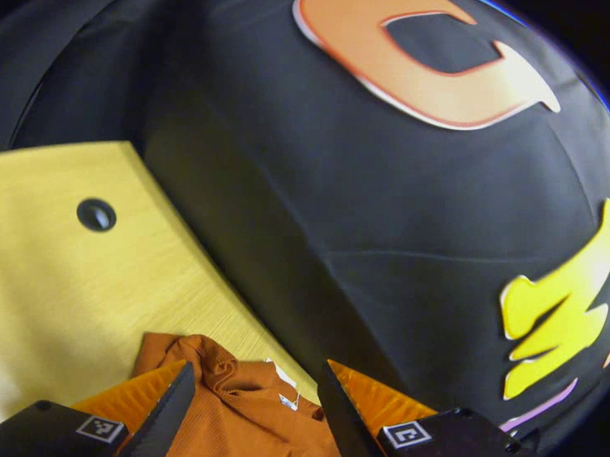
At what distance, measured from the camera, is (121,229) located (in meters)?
0.34

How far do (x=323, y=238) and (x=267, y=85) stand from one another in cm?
21.9

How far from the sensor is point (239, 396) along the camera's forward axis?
0.28 metres

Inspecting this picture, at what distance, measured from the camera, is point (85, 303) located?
0.705 ft

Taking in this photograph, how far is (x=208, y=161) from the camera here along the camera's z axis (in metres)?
0.32

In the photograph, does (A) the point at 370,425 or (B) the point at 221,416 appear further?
(B) the point at 221,416

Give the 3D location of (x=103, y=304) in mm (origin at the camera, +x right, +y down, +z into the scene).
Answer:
(-238, 96, 235)

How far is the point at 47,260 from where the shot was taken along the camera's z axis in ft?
0.66

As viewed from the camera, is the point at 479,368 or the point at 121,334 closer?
the point at 121,334

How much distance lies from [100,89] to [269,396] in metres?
0.66

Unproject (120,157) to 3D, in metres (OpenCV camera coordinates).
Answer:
(-0.346, -0.172, 0.409)

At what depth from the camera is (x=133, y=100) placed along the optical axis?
1.029 ft

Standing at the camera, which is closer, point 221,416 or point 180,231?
point 221,416

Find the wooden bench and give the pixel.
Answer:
(3,289)

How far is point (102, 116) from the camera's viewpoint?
1.130 ft

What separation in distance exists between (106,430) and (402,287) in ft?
1.04

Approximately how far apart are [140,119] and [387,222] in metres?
0.40

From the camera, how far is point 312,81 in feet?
0.86
